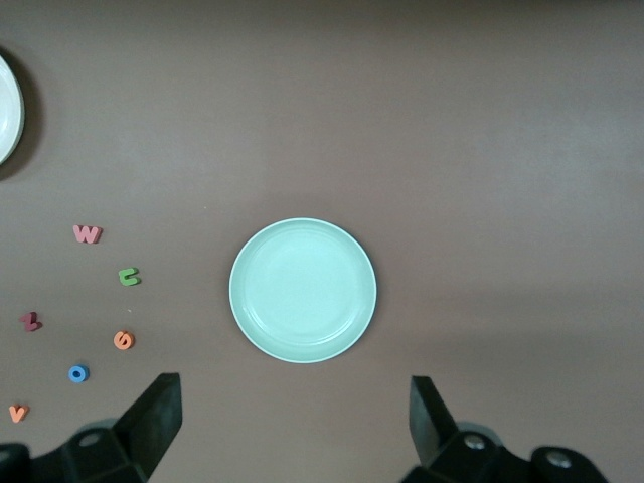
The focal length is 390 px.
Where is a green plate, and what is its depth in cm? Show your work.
Pixel: (302, 290)
Edge pixels: (228, 290), (376, 290)
Size in the image = 376 − 228 = 148 px
Real size ≈ 20.0 cm
Distance from the camera = focal length × real size ÷ size in the image = 390 × 20.0 ÷ 148 = 52.7 cm
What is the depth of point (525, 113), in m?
0.513
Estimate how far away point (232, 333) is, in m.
0.558
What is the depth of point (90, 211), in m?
0.551
